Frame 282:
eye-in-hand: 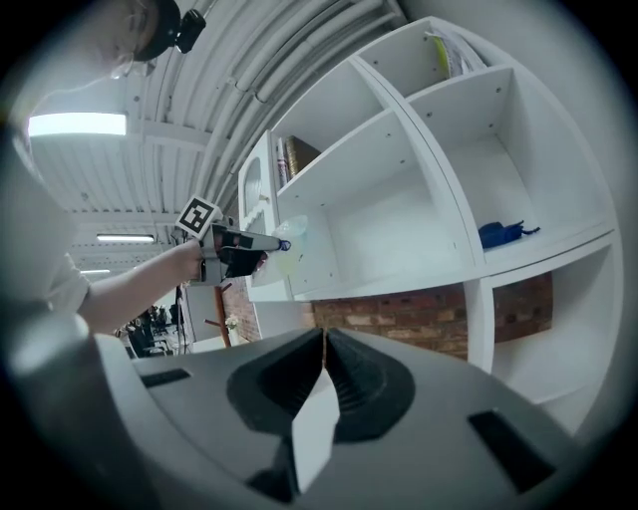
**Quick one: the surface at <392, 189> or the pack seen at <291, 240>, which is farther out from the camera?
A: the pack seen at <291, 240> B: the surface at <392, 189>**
B

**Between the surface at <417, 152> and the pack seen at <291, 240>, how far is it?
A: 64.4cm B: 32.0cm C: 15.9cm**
B

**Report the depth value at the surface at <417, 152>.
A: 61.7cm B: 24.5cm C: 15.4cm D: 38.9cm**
B

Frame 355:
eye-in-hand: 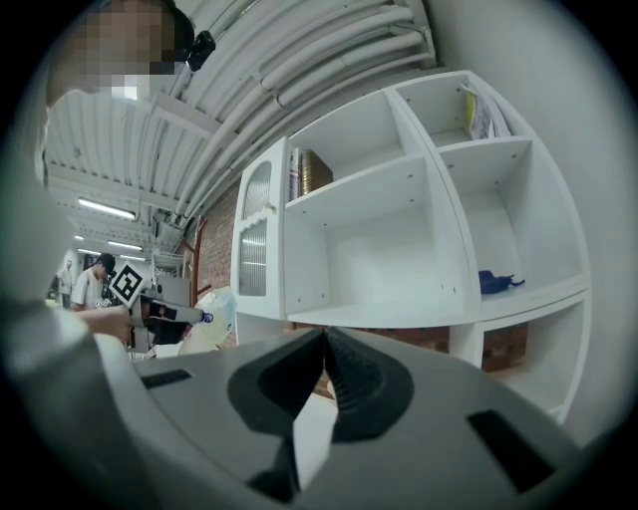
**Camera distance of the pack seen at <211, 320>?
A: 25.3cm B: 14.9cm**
A

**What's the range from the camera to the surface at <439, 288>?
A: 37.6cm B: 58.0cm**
A

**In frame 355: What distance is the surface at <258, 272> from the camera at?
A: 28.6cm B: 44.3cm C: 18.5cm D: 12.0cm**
B

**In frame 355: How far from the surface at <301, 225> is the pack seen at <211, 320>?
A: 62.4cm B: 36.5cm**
B

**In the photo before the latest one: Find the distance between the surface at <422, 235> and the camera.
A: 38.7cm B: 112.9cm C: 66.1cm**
A

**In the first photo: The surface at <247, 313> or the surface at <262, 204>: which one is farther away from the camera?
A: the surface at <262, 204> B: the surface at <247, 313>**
B

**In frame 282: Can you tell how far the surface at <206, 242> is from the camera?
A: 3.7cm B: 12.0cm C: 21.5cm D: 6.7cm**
C

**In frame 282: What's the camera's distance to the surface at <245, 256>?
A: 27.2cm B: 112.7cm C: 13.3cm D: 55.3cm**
A

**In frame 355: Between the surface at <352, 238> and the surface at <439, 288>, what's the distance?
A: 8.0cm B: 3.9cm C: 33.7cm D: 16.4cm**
C

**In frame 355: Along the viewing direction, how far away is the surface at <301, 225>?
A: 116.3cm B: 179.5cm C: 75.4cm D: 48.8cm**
D

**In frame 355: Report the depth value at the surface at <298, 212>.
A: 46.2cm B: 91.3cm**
A

